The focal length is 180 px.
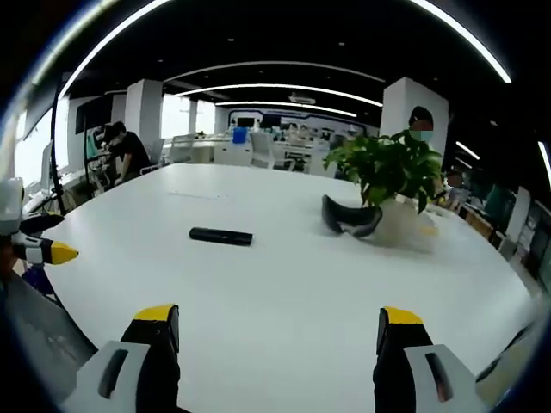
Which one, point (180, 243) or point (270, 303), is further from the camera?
point (180, 243)

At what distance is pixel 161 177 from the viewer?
0.843m

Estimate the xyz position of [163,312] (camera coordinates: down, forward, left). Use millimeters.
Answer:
(54, 82, 67)

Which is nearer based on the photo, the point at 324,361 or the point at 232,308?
the point at 324,361

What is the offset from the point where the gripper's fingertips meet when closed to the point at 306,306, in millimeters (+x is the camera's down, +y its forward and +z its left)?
(79, 136, -34)

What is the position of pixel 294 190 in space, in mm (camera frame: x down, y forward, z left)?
(-135, 776, -72)

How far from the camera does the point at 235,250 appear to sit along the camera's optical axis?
375 mm

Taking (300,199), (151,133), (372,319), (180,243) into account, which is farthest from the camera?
(151,133)

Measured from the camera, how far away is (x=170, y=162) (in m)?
2.241

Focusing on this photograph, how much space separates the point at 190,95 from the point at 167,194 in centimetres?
571.2

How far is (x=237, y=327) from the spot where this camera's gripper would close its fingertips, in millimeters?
146

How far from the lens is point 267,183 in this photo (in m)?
0.841

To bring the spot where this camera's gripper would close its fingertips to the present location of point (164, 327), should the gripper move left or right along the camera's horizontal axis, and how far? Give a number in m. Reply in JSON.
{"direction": "left", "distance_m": 0.070}

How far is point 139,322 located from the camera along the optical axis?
0.067 metres

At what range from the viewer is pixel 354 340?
0.678 ft

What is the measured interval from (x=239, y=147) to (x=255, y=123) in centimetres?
291.6

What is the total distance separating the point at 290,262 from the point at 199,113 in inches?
242.93

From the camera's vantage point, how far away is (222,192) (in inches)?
26.87

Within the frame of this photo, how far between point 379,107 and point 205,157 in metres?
5.015

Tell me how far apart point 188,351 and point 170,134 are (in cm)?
544.6

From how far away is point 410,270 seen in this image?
35.0cm

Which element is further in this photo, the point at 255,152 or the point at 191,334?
the point at 255,152

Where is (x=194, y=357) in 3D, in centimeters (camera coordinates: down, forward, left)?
(17.2, 16.4, 10.5)

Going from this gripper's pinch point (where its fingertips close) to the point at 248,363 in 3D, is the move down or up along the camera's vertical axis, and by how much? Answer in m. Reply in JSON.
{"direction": "down", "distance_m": 0.120}

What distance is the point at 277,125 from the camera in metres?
5.123

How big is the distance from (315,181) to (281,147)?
2151mm

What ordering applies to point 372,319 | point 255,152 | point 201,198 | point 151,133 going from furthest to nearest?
1. point 151,133
2. point 255,152
3. point 201,198
4. point 372,319
